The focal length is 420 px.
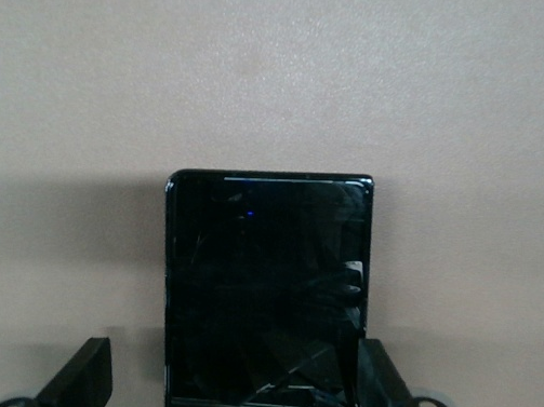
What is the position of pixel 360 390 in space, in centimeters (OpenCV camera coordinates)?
(3.0, 6.4, 14.5)

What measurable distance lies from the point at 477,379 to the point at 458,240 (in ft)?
0.186

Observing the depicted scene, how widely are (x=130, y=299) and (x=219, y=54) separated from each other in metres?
0.095

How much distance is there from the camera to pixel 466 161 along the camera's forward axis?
154 mm

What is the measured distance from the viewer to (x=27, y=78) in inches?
5.65

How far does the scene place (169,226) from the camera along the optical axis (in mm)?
141

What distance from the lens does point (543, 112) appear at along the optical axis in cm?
15.2

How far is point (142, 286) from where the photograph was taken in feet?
0.511

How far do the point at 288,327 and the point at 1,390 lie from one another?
0.114m

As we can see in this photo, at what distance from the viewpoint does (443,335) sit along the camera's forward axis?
16.3 cm

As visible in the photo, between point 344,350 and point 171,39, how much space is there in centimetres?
12.5

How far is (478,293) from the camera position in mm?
161

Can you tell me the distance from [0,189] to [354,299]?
13.3 cm

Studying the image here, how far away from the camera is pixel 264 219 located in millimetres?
141

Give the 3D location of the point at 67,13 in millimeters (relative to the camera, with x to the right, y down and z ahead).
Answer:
(-71, -66, 141)

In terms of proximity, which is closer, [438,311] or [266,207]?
[266,207]

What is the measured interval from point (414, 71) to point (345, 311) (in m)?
0.088

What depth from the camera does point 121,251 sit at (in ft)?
0.504

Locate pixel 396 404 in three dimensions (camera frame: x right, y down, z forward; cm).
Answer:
(3.3, 5.4, 11.5)
